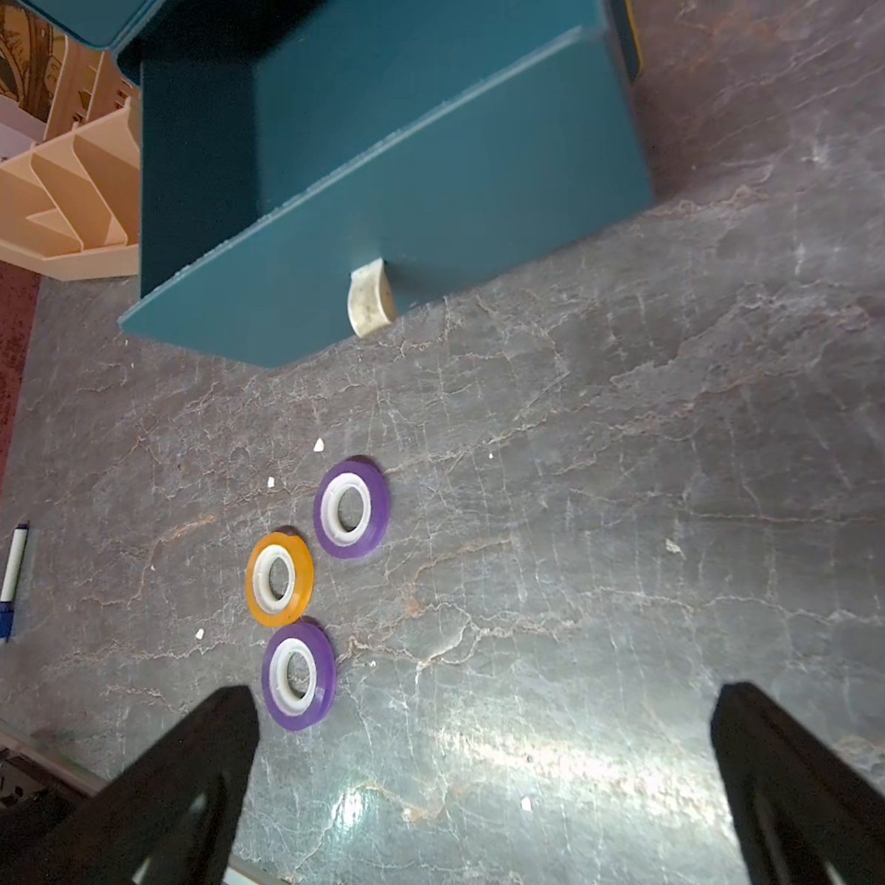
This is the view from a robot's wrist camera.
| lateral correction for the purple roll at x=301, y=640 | left |
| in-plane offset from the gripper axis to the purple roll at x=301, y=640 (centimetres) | 10.5 to the left, 14.5 down |
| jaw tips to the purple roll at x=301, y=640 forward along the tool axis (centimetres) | 14.8 |
